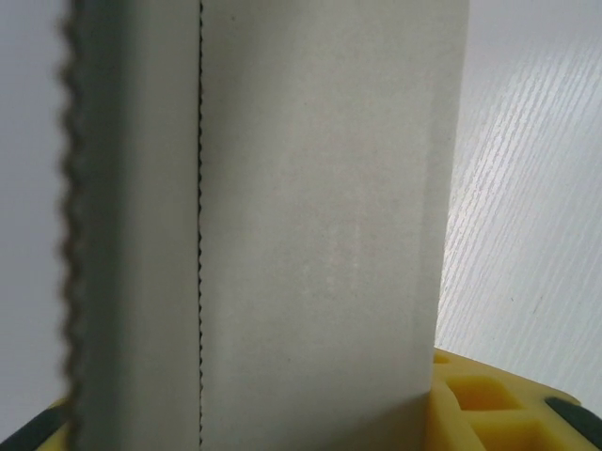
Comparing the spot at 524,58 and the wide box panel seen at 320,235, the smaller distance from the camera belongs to the wide box panel seen at 320,235.
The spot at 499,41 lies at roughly 15 cm from the camera.
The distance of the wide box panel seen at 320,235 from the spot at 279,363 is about 2 cm.
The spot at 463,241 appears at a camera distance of 16 cm.
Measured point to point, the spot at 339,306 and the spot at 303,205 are 2 cm apart.
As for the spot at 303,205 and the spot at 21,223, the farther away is the spot at 21,223.
